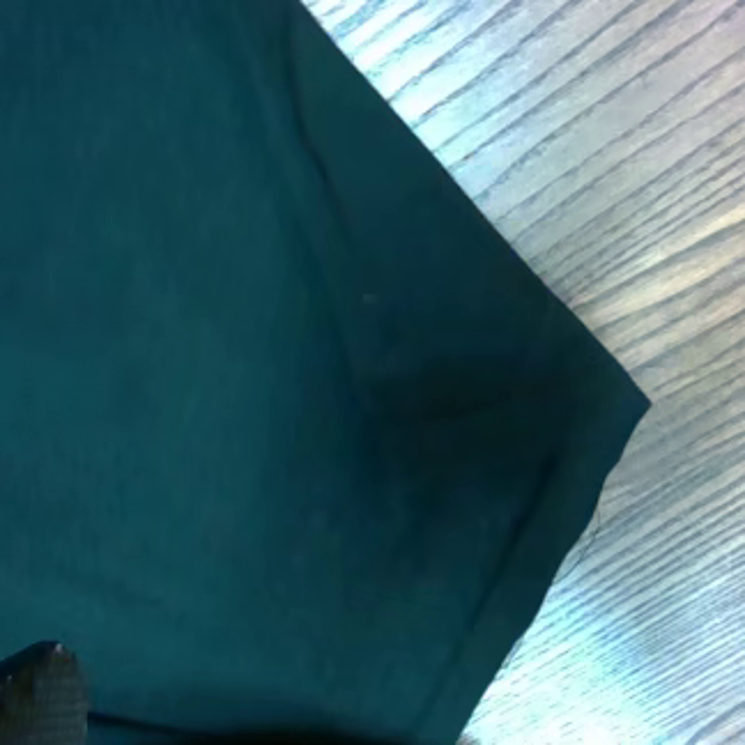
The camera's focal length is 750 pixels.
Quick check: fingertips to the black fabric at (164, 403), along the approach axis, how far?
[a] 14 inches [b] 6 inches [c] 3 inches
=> b
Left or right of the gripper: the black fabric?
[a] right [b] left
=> b
